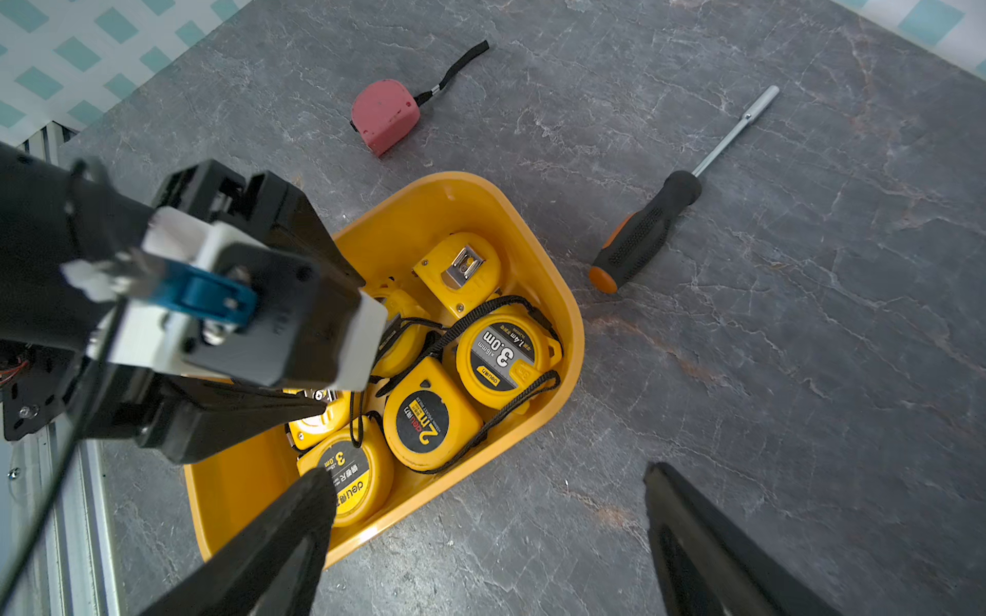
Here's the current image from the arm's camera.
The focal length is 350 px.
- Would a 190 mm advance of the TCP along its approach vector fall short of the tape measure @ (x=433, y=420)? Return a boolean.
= false
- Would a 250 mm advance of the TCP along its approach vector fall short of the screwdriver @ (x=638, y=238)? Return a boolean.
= false
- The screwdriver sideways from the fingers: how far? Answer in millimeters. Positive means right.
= +98
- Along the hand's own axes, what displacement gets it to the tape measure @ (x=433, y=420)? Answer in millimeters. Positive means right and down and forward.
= (-35, +75, +101)
